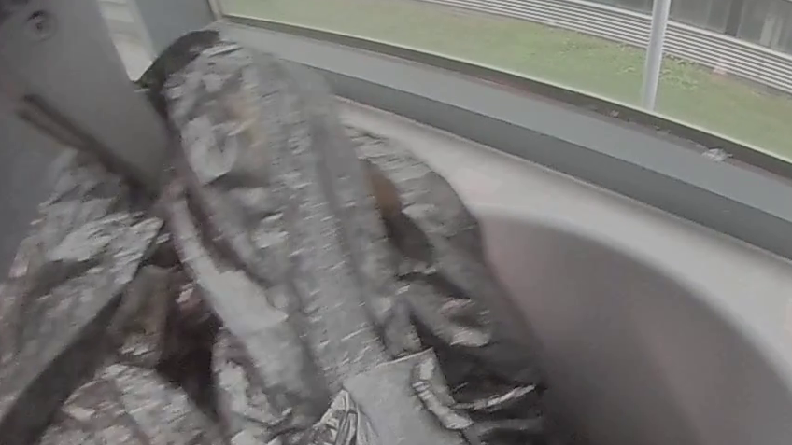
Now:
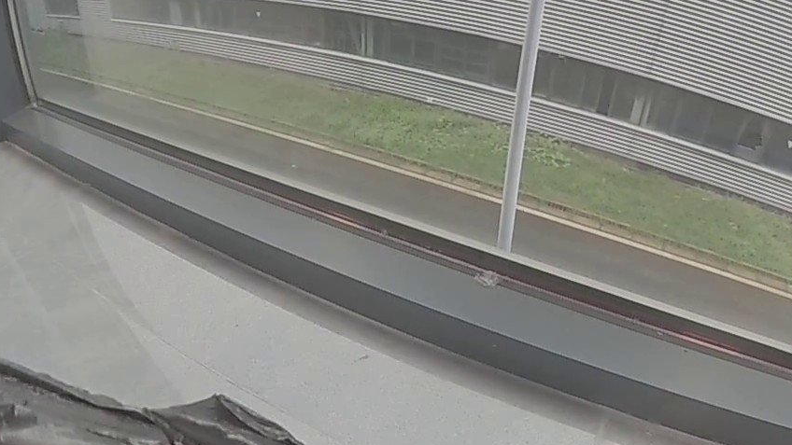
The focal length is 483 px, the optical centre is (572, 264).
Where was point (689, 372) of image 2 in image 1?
out of view
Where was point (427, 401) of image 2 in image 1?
[669, 258]
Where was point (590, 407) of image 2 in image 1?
out of view
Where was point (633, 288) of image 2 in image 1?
out of view
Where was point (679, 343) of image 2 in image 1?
out of view
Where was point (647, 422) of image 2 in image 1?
out of view
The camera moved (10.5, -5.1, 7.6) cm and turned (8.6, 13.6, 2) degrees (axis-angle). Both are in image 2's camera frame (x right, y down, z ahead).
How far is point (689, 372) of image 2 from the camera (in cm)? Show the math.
Same point in image 1: out of view, so can't triangulate
Depth ≈ 40.2 cm
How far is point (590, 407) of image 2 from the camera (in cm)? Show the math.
Same point in image 1: out of view, so can't triangulate
Depth ≈ 41.2 cm
